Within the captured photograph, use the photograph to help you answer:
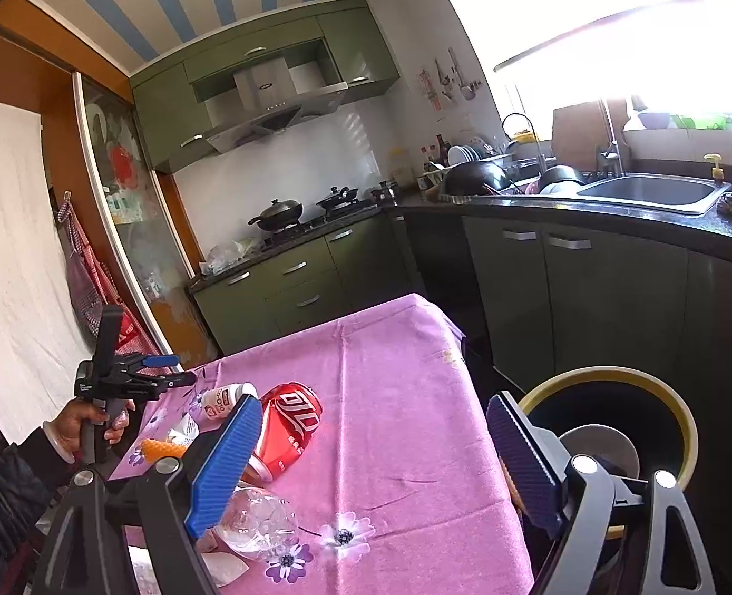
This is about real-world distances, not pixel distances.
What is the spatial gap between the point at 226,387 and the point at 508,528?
0.410 meters

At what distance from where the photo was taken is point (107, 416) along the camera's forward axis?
0.966 ft

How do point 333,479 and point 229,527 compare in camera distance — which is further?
point 333,479

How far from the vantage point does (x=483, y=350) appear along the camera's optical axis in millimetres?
1350

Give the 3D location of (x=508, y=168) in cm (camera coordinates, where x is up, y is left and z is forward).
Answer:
(55.2, -60.0, 120.5)

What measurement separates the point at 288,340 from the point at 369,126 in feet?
7.174

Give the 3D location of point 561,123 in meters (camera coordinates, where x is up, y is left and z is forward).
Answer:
(0.701, -0.763, 0.973)

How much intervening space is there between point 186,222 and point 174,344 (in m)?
1.148

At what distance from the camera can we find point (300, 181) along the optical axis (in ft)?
7.313

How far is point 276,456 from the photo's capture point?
0.970 feet

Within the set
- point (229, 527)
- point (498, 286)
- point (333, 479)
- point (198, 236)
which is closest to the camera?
point (229, 527)

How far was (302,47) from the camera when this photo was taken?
1.710 m

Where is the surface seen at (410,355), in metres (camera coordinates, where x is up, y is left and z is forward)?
(-0.080, -0.062, 0.440)

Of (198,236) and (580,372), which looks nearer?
(580,372)

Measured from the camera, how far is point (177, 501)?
0.205 feet

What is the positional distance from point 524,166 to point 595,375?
112.0cm

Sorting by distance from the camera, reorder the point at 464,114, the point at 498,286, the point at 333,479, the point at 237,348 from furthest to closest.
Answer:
the point at 237,348
the point at 464,114
the point at 498,286
the point at 333,479

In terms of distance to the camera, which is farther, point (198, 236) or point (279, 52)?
point (198, 236)

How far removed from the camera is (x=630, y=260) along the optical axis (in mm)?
454

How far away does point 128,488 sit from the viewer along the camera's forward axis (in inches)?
2.38

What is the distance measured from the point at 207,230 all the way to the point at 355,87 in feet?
4.733

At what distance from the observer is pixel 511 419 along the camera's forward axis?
92 millimetres

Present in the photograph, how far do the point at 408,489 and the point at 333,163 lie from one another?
2336 mm
